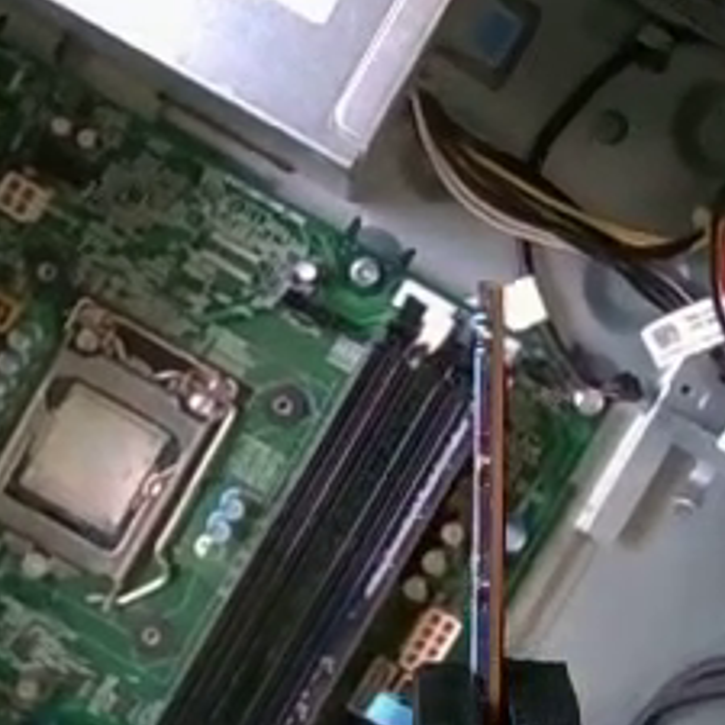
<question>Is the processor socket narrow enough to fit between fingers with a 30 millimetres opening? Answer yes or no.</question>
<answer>No.</answer>
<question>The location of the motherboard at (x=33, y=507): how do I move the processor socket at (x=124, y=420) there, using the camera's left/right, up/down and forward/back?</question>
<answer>Left: 25 millimetres, down: 24 millimetres, forward: 1 millimetre.</answer>
